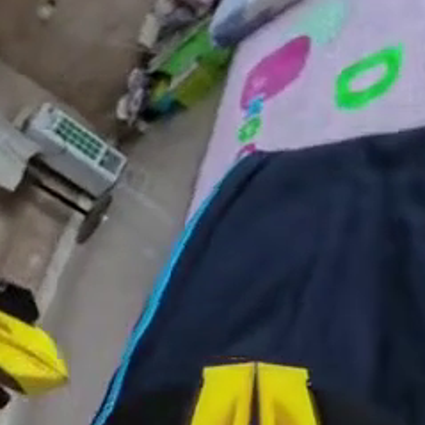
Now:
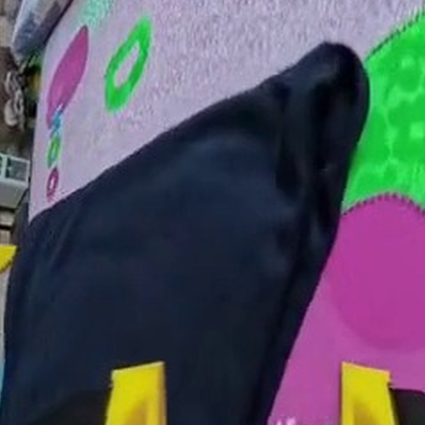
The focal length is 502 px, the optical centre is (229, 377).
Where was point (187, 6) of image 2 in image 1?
out of view
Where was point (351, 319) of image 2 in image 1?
out of view
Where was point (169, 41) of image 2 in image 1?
out of view
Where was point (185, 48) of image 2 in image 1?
out of view
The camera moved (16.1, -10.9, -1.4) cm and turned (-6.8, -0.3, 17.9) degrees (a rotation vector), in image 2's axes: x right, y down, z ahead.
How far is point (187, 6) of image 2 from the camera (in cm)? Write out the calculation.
In image 1: out of view, so can't triangulate
Estimated depth ≈ 42.5 cm
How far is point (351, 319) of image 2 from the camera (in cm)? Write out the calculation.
In image 1: out of view, so can't triangulate
Estimated depth ≈ 25.2 cm
